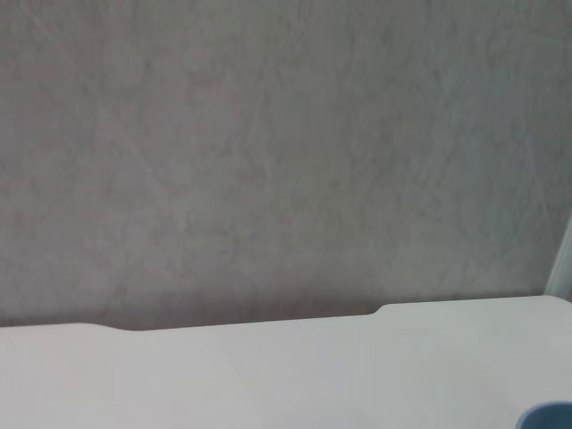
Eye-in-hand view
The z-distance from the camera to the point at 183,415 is 430 millimeters.
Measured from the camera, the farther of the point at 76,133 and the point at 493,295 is the point at 493,295.
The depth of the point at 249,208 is 592 millimeters.
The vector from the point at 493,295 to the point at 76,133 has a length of 660 millimeters.
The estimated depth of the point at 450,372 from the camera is 584 millimeters.
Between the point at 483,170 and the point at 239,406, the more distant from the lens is the point at 483,170.
